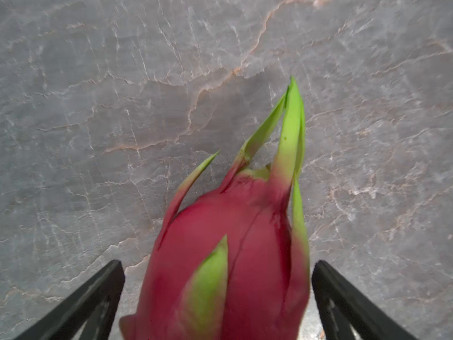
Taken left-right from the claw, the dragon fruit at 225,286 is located 4 millimetres to the right.
